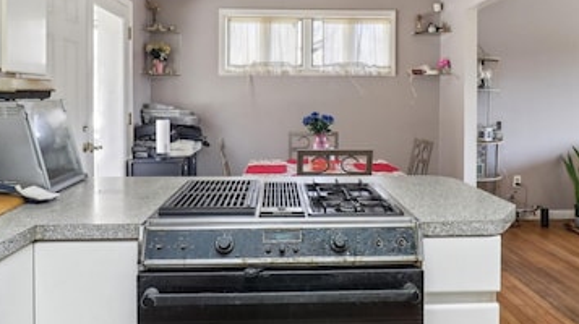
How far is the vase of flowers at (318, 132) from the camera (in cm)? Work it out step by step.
Edges: (318, 111), (318, 149)
True size ≈ 30.4 cm
Size in pixels = 149 − 111 = 38 px
Focal length ≈ 490 px
Depth = focal length × true size ÷ size in pixels = 490 × 30.4 ÷ 38 = 392.0 cm
